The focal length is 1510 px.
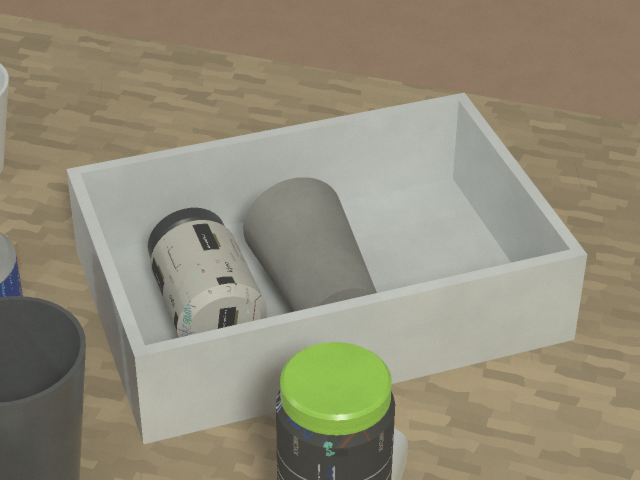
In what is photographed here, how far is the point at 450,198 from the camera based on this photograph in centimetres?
113.9

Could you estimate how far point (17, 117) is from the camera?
1.225 metres

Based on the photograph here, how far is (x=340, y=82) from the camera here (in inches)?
49.94

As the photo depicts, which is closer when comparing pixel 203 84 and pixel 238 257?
pixel 238 257

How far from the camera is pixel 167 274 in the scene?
997 millimetres

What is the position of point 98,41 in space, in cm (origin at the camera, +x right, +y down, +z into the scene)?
(-19.4, -17.4, 131.7)

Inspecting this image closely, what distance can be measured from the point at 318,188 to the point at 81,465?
25.1cm

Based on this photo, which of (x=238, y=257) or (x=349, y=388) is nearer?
(x=349, y=388)

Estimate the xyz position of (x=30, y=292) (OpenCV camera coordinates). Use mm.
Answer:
(-203, 37, 1057)

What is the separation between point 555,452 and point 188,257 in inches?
10.55

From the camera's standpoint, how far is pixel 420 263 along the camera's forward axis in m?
1.079

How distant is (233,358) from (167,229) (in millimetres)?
136

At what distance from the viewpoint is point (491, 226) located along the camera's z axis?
1102mm

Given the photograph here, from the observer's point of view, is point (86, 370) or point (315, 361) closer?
point (315, 361)

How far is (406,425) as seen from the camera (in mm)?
959

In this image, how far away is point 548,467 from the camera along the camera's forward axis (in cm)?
93.1

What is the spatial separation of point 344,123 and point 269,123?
143 mm
